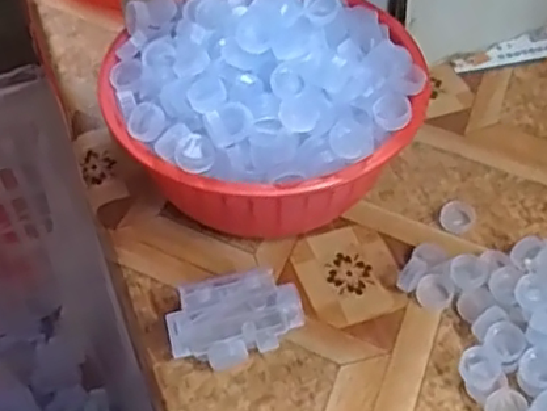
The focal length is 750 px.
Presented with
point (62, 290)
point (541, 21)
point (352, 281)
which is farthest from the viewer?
point (62, 290)

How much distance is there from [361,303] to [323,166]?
0.301 ft

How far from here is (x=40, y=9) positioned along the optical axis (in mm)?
587

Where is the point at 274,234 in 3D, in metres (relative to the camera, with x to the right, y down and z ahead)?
(0.001, 0.017, 0.434)

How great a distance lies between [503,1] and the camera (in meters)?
0.53

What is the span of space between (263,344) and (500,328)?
0.13 metres

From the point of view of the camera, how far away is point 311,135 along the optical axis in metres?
0.38

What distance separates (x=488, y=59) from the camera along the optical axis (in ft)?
1.81

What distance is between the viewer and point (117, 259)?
44.6cm

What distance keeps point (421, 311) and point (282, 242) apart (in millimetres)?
91

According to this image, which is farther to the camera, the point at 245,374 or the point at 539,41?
the point at 539,41

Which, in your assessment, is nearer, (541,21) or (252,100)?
(252,100)

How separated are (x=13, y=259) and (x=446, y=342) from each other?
85.7cm

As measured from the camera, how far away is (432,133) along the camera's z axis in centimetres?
50.7

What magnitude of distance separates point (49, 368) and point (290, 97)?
86.5cm

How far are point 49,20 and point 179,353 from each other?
0.32 meters

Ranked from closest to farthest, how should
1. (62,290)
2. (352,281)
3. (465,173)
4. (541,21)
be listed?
1. (352,281)
2. (465,173)
3. (541,21)
4. (62,290)

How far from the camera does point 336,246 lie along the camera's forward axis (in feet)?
1.47

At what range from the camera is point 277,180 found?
1.237ft

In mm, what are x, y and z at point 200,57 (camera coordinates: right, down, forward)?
(-40, -81, 408)

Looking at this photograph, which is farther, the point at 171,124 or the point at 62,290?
the point at 62,290

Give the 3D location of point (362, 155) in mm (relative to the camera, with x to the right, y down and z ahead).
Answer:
(46, -26, 389)

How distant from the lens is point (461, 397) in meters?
0.39
